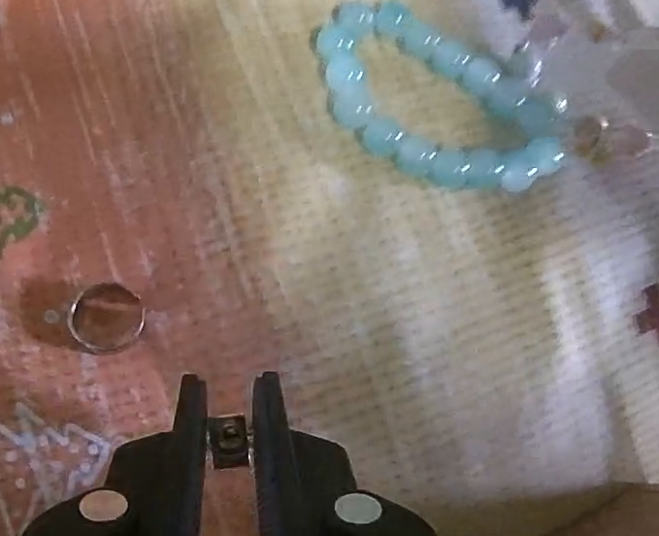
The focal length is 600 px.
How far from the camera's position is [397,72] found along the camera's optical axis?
0.172 meters

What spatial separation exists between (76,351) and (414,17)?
0.142 m

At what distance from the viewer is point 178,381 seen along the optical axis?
14.7cm

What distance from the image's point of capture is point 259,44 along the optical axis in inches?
6.63

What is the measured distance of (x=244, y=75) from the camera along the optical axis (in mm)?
166

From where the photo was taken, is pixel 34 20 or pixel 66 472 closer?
pixel 66 472

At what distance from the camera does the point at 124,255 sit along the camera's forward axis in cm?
15.1

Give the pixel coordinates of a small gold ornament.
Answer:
(228,443)

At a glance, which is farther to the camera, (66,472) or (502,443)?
(502,443)

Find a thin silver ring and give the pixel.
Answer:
(104,317)

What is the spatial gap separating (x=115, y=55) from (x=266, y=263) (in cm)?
7.7

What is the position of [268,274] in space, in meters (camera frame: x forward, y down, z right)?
(0.157, 0.002, -0.016)

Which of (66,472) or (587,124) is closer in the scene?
(66,472)

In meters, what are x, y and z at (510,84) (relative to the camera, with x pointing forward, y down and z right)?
(0.178, -0.057, 0.059)

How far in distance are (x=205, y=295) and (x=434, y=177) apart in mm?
73

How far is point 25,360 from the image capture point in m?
0.138

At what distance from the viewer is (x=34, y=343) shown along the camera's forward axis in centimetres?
13.9

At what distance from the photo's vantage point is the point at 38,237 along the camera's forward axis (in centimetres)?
14.6
